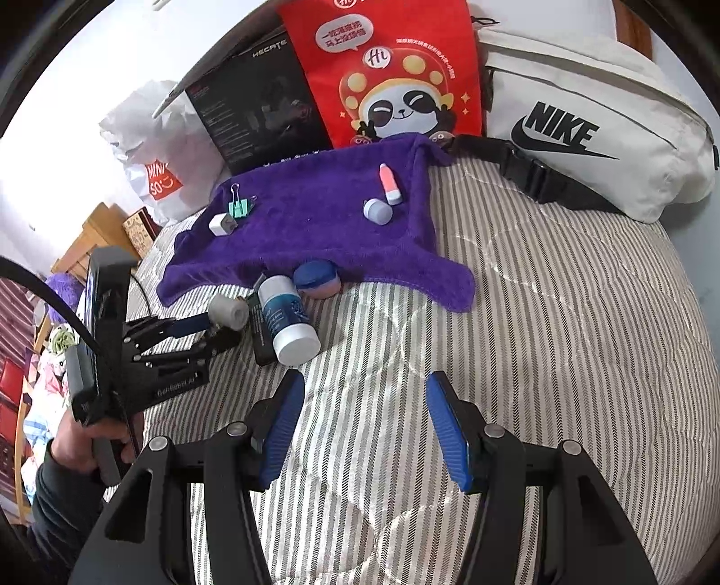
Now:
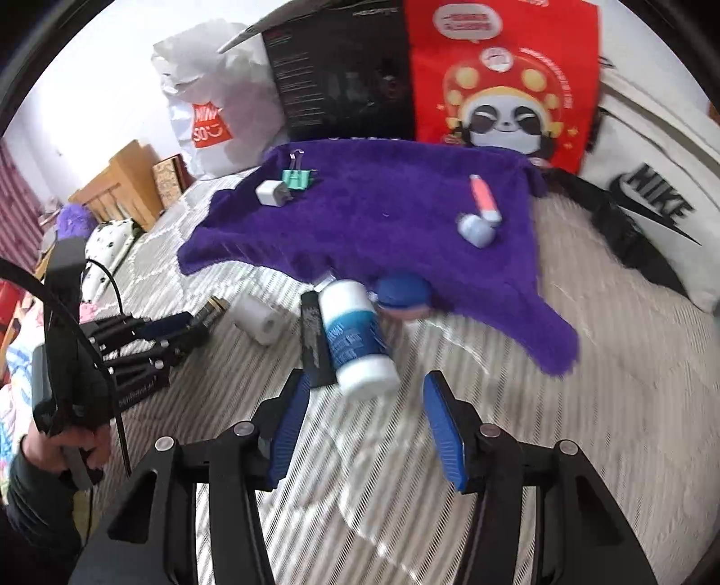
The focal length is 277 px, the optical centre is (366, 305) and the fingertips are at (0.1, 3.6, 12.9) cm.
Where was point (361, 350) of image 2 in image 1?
[284, 323]
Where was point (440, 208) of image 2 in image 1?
[353, 201]
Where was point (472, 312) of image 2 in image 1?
[378, 277]
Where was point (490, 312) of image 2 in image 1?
[390, 273]
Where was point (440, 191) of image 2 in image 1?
[353, 186]
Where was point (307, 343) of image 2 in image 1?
[255, 329]
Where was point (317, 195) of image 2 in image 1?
[257, 217]
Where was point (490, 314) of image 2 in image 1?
[392, 275]
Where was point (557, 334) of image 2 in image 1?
[454, 278]
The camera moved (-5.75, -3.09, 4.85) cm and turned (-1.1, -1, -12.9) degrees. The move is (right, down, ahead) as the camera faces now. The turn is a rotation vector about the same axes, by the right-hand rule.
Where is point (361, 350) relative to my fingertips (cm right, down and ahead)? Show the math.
Match in image 1: (284, 323)
Lens distortion: small
Corrected for the turn = (284, 323) rotated by (1.1, 1, 12.9) degrees = (288, 300)
Shift in x = 288 - 361 = -73 px
Pixels from centre = 288 - 366 = -78 px
Depth = (focal length * move right - pixels from centre * move ahead) / shift = (277 * (-5.75) - (-78) * 4.85) / (-73) = (-1592.75 - (-378.3)) / (-73) = -1214.45 / (-73) = 16.6 cm
Right of the camera = (x - centre x) * depth / focal length = (361 - 366) * 16.6 / 277 = -0.3 cm
Down from the camera = (y - centre y) * depth / focal length = (350 - 305) * 16.6 / 277 = 2.7 cm
From the fingertips = (right, down, depth) - fingertips = (-0.3, 2.7, 16.6) - (0.1, 3.6, 12.9) = (-0.4, -0.9, 3.7) cm
If I closed now, would that point be between the fingertips? no
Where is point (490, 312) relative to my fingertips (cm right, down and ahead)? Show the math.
Match in image 1: (390, 273)
Lens distortion: too large to triangulate
Depth: about 17.7 cm
Right of the camera: about 8.5 cm
Down from the camera: about 0.4 cm
From the fingertips = (right, down, depth) - fingertips = (8.5, 0.4, 17.7) - (0.1, 3.6, 12.9) = (8.4, -3.2, 4.8) cm
If I closed now, would that point be between the fingertips? no
